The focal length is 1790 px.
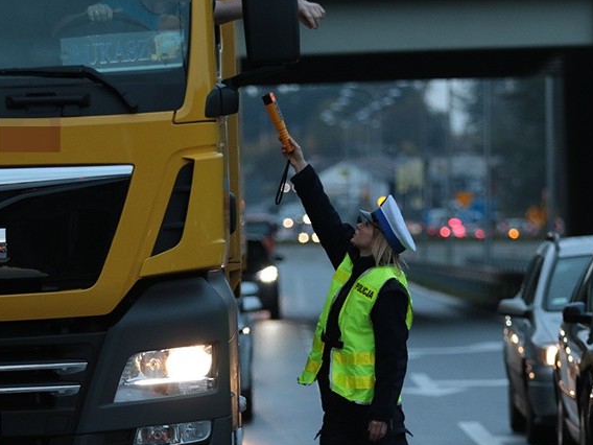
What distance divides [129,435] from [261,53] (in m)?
1.64

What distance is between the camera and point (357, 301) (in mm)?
8148

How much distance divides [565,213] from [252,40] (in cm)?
3735

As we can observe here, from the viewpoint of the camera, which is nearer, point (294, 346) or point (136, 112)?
point (136, 112)

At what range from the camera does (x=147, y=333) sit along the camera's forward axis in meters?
7.08

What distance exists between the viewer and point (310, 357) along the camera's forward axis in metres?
8.22

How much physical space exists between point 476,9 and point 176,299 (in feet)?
88.6

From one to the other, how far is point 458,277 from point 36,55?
149 ft

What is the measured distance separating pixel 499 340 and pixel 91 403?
23.9 m

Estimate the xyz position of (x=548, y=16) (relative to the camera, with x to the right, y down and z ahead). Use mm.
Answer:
(4716, -3858, 33502)

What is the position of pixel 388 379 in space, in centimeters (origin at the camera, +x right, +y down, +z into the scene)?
(41, 70, 802)

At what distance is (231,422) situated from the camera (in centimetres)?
725

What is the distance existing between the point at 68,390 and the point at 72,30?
1.54 meters

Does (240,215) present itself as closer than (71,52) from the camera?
No

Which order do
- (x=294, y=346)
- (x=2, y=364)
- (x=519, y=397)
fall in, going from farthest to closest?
(x=294, y=346) > (x=519, y=397) > (x=2, y=364)

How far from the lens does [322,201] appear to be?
8.56m

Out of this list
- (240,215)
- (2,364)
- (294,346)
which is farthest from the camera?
(294,346)

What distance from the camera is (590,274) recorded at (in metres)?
13.5

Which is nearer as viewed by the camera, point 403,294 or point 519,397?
point 403,294

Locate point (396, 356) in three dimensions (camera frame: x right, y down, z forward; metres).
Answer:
(0.45, 0.60, 8.03)

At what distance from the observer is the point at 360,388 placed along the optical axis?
26.5 feet

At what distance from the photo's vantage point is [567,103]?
41891 mm

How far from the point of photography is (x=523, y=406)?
15.1 m
